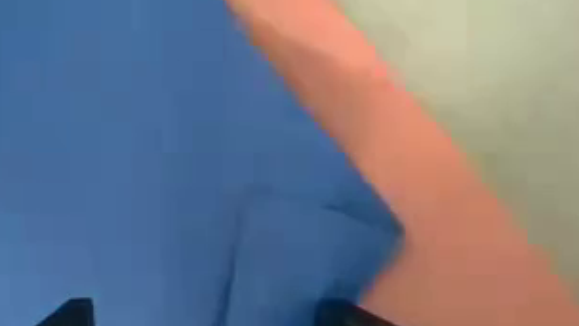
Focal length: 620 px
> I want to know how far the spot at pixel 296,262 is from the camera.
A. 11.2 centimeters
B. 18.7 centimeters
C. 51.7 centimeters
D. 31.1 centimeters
A.
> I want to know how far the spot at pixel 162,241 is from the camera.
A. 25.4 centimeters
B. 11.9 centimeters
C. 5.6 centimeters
B.
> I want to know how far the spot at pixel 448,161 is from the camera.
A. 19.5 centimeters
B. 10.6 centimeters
B.
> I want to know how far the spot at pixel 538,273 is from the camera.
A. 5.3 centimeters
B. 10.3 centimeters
B.
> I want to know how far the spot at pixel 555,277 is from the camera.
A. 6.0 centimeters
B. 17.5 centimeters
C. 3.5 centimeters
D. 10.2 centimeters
D.
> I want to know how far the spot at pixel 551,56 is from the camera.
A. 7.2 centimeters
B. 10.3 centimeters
B.
